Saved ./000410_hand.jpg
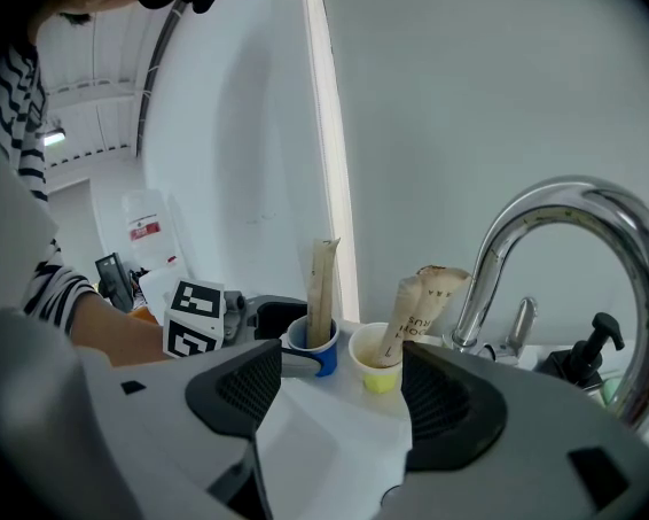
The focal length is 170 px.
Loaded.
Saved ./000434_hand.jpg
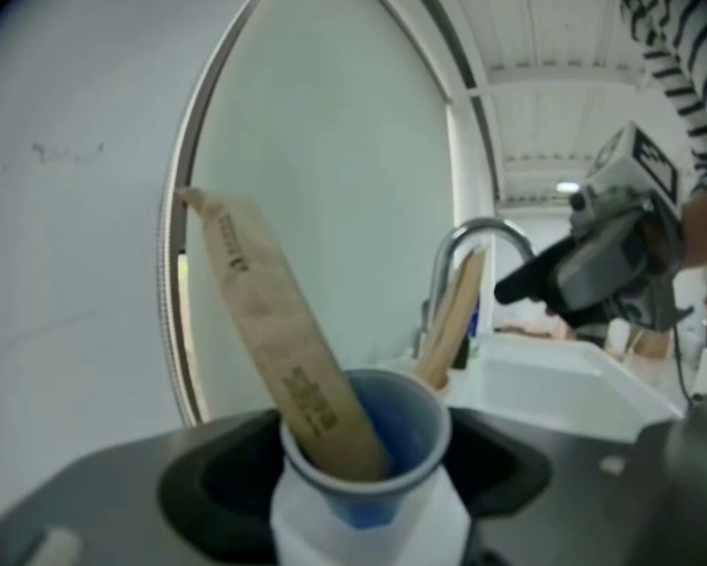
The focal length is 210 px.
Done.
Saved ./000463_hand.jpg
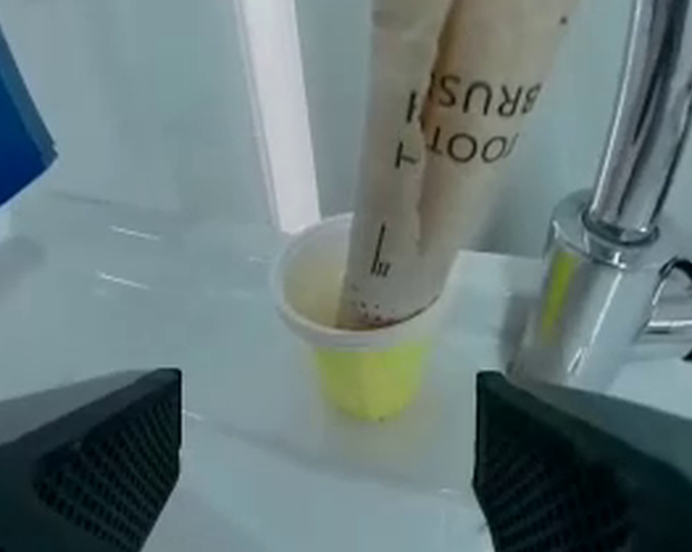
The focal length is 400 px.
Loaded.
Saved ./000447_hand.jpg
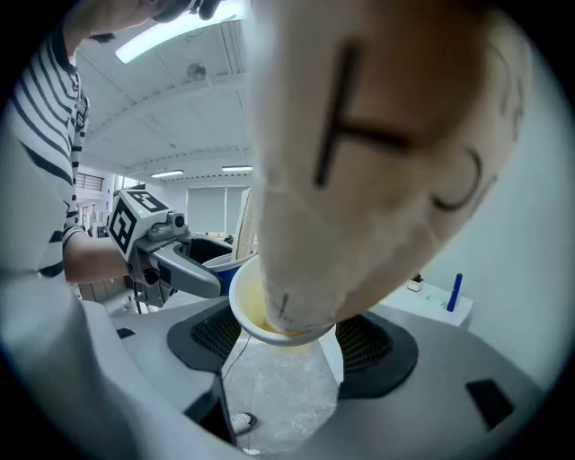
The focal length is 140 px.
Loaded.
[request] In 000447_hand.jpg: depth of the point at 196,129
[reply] 76.1 inches
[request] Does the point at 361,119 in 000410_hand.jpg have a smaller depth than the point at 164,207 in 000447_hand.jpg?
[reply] no
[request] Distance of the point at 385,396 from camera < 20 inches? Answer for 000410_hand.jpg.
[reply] yes
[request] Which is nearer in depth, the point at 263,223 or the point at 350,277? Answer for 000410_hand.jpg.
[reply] the point at 263,223
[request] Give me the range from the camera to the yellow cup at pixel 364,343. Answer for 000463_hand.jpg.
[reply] 5.5 inches
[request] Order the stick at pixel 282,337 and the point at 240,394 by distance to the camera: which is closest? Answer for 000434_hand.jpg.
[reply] the stick at pixel 282,337
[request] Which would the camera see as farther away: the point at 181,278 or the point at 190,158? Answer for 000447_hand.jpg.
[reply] the point at 190,158
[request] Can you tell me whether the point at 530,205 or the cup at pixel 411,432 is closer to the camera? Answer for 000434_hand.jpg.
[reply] the cup at pixel 411,432
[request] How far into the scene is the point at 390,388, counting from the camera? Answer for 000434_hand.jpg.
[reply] 3.8 inches
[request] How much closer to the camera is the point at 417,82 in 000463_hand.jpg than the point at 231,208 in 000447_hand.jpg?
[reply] 181.4 inches
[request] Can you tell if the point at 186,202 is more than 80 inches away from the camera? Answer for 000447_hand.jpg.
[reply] yes
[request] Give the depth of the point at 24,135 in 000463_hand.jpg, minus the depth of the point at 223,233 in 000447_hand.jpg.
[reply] -187.1 inches
